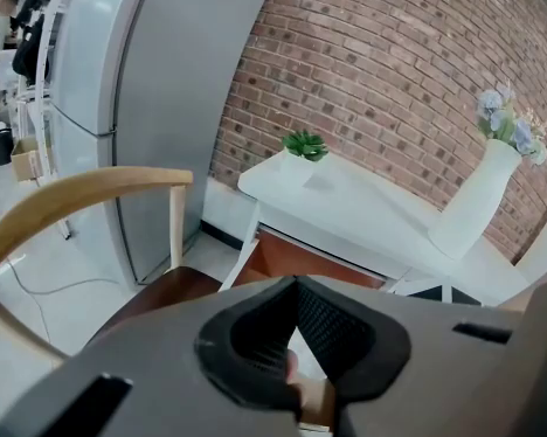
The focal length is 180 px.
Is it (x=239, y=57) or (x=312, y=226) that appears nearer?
(x=312, y=226)

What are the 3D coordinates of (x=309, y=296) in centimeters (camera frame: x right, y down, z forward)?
(1.9, 4.3, 9.3)

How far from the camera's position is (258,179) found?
0.249 m

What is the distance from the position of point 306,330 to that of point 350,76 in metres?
0.825

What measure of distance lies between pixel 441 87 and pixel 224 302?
0.982 meters

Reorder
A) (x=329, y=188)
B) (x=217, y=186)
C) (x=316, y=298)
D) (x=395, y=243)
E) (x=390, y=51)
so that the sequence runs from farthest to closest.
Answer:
(x=217, y=186) → (x=390, y=51) → (x=329, y=188) → (x=395, y=243) → (x=316, y=298)

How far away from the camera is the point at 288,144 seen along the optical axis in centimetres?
24.0

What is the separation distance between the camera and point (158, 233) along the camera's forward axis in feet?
2.341

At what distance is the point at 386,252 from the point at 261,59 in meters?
0.868

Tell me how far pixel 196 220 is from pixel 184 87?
74.9cm

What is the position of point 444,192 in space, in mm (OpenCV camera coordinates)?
(831, -99, 628)

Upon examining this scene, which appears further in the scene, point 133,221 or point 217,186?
point 217,186

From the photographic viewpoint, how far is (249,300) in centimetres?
8.1

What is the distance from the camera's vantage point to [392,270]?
28.9cm

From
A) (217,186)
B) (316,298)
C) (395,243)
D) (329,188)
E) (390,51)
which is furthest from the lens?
(217,186)

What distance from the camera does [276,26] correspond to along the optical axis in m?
0.499

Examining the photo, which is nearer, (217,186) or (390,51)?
(390,51)

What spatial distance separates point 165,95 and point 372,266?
673 millimetres

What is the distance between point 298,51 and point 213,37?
1.189 ft

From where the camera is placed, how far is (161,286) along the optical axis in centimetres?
38.9

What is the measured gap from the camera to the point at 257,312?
0.246ft

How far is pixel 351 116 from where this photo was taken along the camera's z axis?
0.614 metres

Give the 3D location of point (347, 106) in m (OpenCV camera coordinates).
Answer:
(0.304, -0.460, 0.600)
